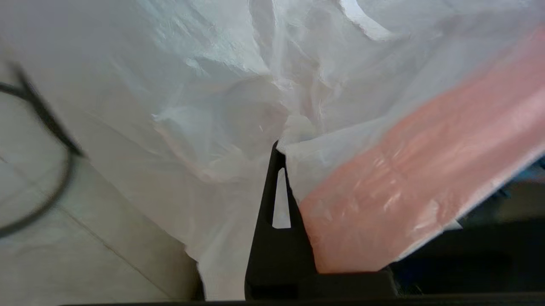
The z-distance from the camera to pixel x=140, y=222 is 569 millimeters.
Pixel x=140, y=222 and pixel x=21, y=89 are 316 millimeters apart.
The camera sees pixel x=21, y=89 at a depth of 481 millimeters.
